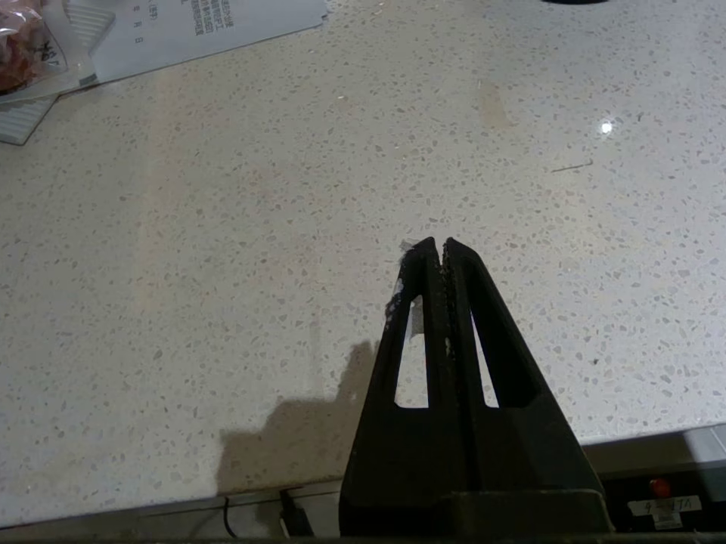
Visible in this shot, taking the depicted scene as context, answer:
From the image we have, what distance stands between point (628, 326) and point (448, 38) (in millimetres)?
231

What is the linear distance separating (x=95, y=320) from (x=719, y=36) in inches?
17.30

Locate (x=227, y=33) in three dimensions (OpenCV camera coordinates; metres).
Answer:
(-0.100, -0.175, 0.362)

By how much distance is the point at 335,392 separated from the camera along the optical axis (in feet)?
0.813

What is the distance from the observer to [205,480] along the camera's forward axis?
0.781ft

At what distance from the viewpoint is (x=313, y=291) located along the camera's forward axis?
273 millimetres

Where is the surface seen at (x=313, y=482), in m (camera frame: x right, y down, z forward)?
(-0.024, 0.100, 0.233)

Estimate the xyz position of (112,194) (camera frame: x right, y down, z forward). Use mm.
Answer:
(-159, -49, 317)

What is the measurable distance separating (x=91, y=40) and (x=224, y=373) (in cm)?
28.3

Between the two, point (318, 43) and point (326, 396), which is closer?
point (326, 396)

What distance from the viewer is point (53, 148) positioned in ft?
1.110

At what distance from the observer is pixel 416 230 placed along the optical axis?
0.922 feet

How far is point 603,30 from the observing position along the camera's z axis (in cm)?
33.0

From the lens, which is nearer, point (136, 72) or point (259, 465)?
point (259, 465)

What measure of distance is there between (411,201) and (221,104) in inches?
5.94

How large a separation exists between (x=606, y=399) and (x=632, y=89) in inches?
8.07

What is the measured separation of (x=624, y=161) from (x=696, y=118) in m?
0.060

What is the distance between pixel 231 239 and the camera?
29.3 centimetres

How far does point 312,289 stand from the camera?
273 mm

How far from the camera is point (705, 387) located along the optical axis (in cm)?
22.6
